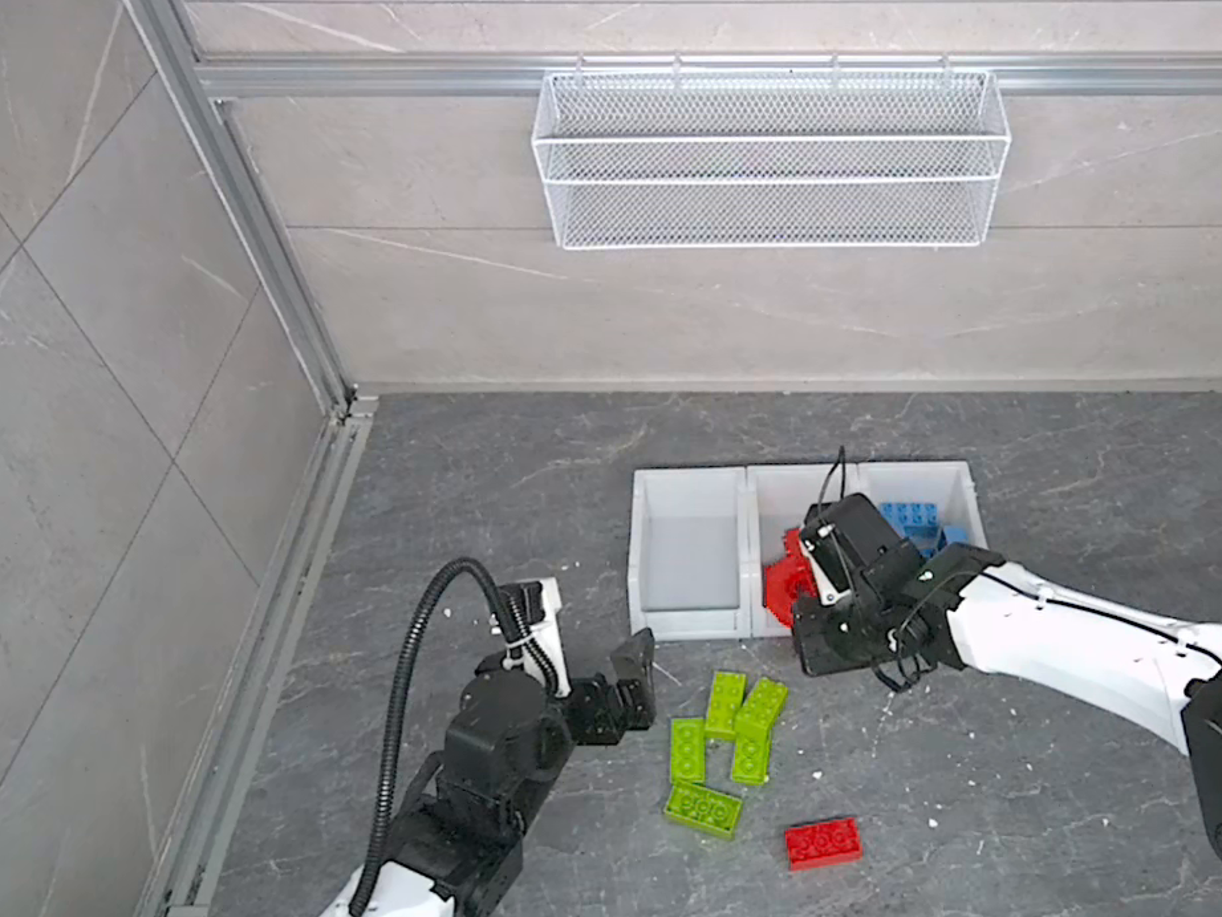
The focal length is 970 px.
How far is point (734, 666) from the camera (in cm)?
98.5
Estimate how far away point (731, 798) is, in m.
0.871
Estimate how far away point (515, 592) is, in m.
0.716
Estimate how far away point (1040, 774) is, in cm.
91.3
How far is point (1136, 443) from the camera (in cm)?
118.4
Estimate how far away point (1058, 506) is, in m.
1.118
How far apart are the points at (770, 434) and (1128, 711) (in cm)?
68.1
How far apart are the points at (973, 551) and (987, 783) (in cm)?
32.8
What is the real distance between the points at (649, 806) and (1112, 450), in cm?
69.0
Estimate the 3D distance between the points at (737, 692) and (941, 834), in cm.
23.0
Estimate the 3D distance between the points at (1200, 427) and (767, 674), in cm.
64.1
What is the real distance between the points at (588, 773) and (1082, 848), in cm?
45.7
